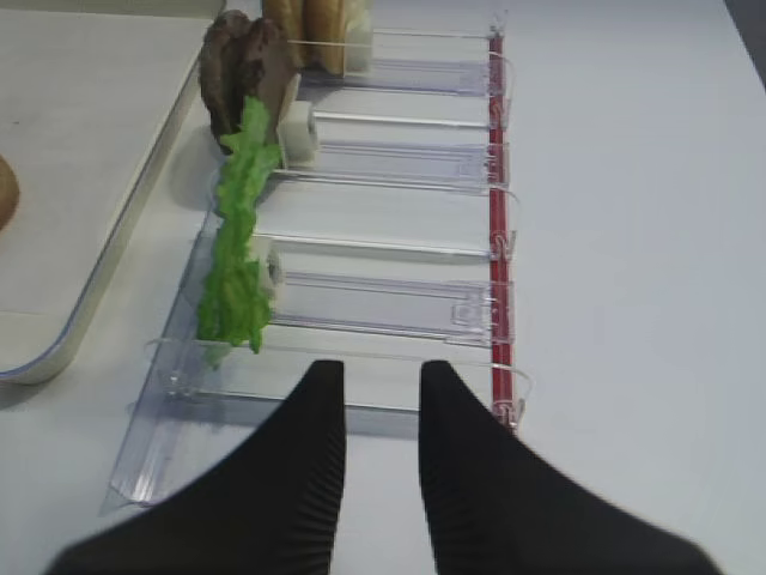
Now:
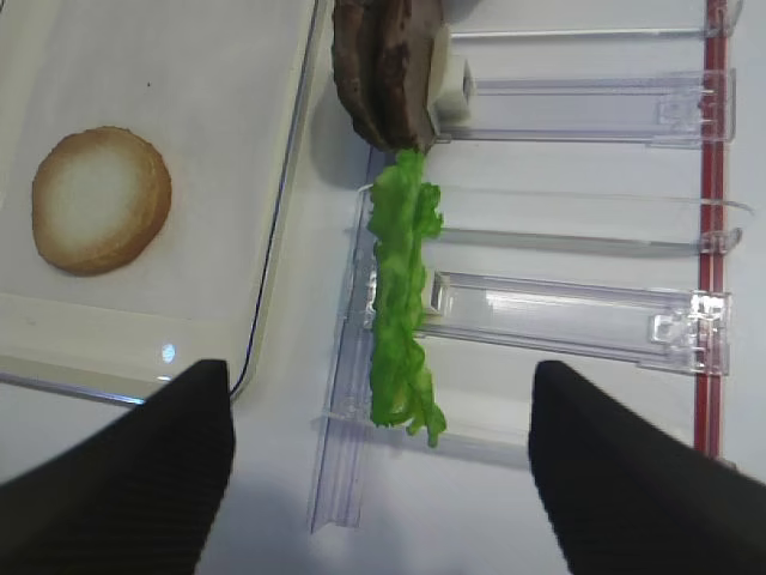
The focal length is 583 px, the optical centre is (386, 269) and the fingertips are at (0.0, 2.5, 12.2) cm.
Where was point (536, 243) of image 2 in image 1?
[364, 253]
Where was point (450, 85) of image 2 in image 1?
[297, 118]
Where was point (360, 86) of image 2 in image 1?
[221, 86]
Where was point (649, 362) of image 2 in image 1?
[454, 339]
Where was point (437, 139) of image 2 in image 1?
[285, 176]
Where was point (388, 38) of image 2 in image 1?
[248, 54]
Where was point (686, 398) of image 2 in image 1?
[485, 366]
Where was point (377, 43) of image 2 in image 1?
[238, 59]
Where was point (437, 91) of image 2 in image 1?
[285, 116]
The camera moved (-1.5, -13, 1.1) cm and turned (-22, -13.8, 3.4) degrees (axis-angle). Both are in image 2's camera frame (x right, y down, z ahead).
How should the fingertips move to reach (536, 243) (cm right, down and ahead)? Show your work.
In image 1: (364, 253)
Lens distortion: small
Corrected for the turn = (364, 253) rotated by (22, 13.8, -3.4) degrees = (504, 8)
Parallax in y = 8 - 243 = -235 px
Pixels from centre = 8 - 269 = -261 px
Depth = (focal length * move down - pixels from centre * move ahead) / parallax = (583 * (-13) - (-261) * 1.1) / (-235) = (-7579 - (-287.1)) / (-235) = -7291.9 / (-235) = 31.0 cm
Right of the camera = (x - centre x) * depth / focal length = (536 - 386) * 31.0 / 583 = 8.0 cm
Down from the camera = (y - centre y) * depth / focal length = (243 - 269) * 31.0 / 583 = -1.4 cm
Offset = (right, down, depth) - fingertips = (8.0, -1.4, 31.0) - (0.0, 2.5, 12.2) = (8.0, -3.9, 18.8) cm
Is that point where the fingertips would close? no
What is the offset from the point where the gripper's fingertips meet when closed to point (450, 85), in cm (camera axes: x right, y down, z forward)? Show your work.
In image 1: (297, 118)
Lens distortion: small
Corrected for the turn = (297, 118) rotated by (22, 13.8, -3.4) degrees = (418, -157)
Parallax in y = -157 - 85 = -242 px
Pixels from centre = -157 - 269 = -426 px
Depth = (focal length * move down - pixels from centre * move ahead) / parallax = (583 * (-13) - (-426) * 1.1) / (-242) = (-7579 - (-468.6)) / (-242) = -7110.4 / (-242) = 29.4 cm
Right of the camera = (x - centre x) * depth / focal length = (450 - 386) * 29.4 / 583 = 3.2 cm
Down from the camera = (y - centre y) * depth / focal length = (85 - 269) * 29.4 / 583 = -9.3 cm
Offset = (right, down, depth) - fingertips = (3.2, -9.3, 29.4) - (0.0, 2.5, 12.2) = (3.2, -11.8, 17.2) cm
Is that point where the fingertips would close? no
